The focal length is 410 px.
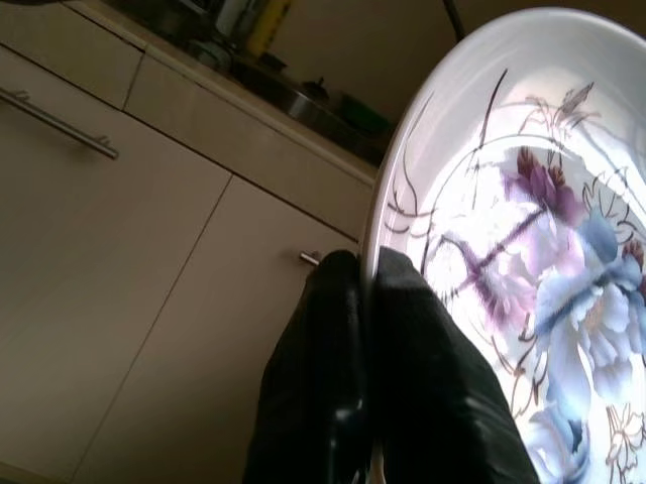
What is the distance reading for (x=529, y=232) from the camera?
5.37 inches

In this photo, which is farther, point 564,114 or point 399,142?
point 564,114

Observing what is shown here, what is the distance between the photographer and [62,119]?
484mm

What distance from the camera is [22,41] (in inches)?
17.40

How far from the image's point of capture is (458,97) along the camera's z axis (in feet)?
0.39

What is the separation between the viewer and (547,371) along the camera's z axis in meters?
0.13

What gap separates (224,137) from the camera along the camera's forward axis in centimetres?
49.7

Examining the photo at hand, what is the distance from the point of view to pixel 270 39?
0.94m

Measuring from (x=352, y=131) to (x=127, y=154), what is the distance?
543 mm

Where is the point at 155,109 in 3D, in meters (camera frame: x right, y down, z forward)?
(-0.193, -0.148, 0.479)

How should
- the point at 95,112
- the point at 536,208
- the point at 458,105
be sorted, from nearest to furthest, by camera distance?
1. the point at 458,105
2. the point at 536,208
3. the point at 95,112

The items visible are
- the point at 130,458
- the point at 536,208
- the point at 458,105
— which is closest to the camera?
the point at 458,105

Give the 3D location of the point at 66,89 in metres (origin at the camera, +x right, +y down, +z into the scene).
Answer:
(-0.291, -0.167, 0.467)

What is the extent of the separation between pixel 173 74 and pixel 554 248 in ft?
1.46

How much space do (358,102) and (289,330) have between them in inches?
39.92

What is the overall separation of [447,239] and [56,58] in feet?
1.66

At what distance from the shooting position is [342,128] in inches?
36.82

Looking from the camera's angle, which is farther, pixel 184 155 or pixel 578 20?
pixel 184 155

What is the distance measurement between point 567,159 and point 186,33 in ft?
2.90

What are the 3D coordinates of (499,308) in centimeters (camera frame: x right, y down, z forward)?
(5.5, 2.2, 12.6)

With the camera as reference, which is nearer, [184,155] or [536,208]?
[536,208]

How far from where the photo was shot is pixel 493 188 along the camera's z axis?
0.432 feet

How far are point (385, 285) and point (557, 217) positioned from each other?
100mm
